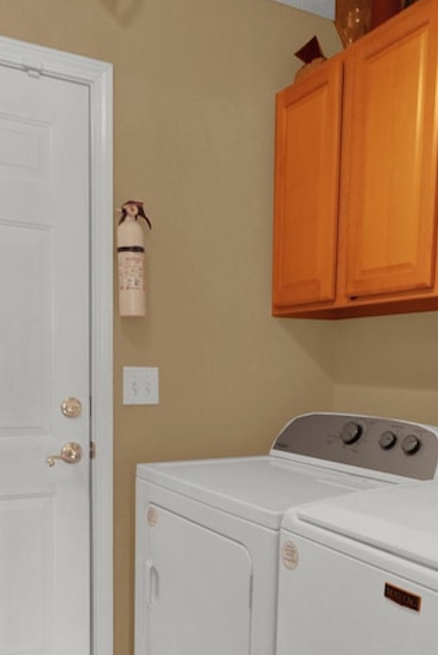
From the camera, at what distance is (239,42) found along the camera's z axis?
7.60 ft

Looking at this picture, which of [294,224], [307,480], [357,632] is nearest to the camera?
[357,632]

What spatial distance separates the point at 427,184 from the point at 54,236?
108cm

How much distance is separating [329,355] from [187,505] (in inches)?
41.8

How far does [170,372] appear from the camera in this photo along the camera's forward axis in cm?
212

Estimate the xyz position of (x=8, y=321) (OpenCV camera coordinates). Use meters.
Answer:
(-0.63, -0.01, 1.91)

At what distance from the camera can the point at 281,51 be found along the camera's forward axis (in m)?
2.39

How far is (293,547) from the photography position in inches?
47.1

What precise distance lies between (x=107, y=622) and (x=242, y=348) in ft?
3.44

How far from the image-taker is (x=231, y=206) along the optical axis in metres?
2.27

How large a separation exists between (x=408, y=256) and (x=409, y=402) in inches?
23.1

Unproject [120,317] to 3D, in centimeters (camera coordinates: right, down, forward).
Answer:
(-31, -2, 204)

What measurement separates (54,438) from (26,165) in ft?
2.69

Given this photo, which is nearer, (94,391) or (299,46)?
(94,391)

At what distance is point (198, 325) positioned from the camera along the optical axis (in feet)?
7.17

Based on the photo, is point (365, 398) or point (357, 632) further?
point (365, 398)

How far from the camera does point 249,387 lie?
2.27 metres

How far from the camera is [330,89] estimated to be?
2066mm

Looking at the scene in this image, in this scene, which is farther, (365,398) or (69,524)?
(365,398)

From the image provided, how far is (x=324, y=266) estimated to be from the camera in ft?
6.69

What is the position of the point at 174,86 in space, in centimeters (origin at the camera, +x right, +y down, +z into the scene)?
(-14, -76, 220)

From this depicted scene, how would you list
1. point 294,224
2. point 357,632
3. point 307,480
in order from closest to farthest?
point 357,632 → point 307,480 → point 294,224

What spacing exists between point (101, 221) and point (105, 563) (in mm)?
1088
